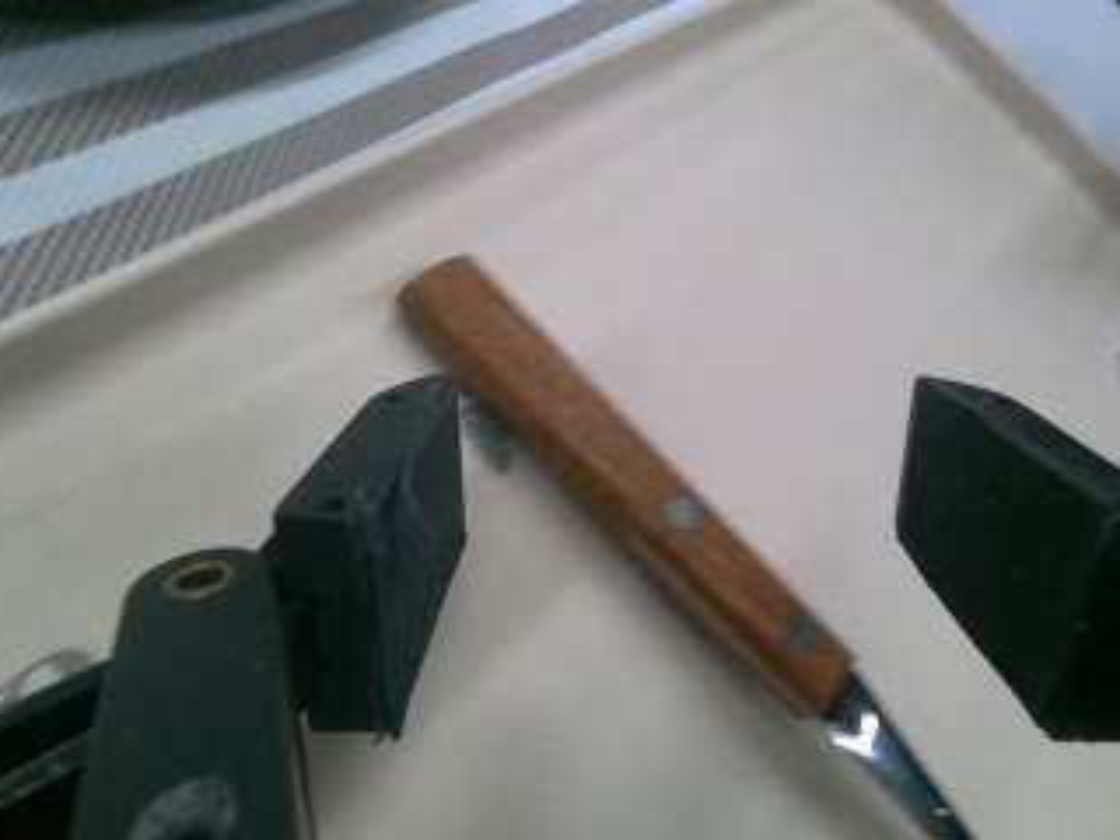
How wide is the wooden handle where the fingers would close on it, in inches? Use a full sentence. Answer: For the wooden handle, the width is 0.6 in.
How long is the wooden handle, in inches? Use a full sentence. Answer: Along its longest axis, the wooden handle measures 3.9 in.
What's the distance between the wooden handle seen at (505, 358) and the beige tray seen at (792, 215), in inches? Use a full sentence. Answer: The real-world distance between the wooden handle seen at (505, 358) and the beige tray seen at (792, 215) is approximately 4.2 in.
